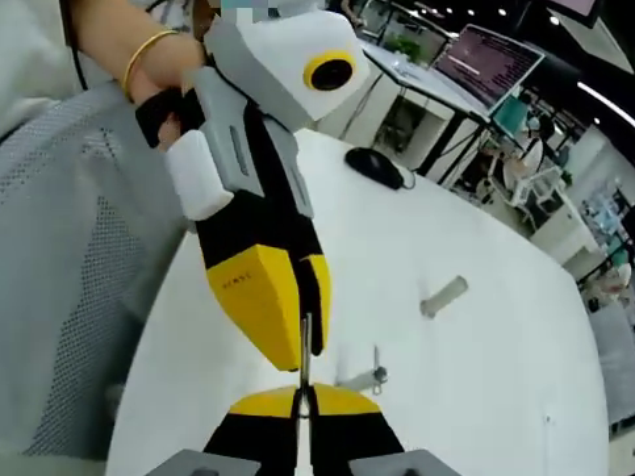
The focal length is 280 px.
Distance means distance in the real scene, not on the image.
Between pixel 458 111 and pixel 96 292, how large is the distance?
674 mm

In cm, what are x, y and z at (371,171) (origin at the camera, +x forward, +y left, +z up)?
(44.7, -8.9, 11.0)

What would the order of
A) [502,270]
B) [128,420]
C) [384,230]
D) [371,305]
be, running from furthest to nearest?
[502,270] → [384,230] → [371,305] → [128,420]

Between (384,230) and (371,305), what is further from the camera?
(384,230)

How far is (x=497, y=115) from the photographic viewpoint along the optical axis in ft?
4.587

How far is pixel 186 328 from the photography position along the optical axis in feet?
0.657

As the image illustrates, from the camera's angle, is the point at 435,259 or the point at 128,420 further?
the point at 435,259

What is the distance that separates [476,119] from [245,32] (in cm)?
57.9

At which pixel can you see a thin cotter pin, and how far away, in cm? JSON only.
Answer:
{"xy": [308, 341], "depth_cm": 11.2}

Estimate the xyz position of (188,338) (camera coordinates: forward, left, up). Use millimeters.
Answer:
(196, 103, -80)

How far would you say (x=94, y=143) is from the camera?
6.17 inches

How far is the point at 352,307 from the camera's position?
0.909 feet

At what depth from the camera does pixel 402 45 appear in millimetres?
2381

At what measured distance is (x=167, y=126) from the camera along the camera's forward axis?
129mm

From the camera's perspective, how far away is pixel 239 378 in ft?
0.629

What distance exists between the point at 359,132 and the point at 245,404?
1.723 meters

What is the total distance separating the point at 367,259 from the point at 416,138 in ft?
7.124

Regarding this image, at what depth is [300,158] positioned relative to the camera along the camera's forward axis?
41.8 cm
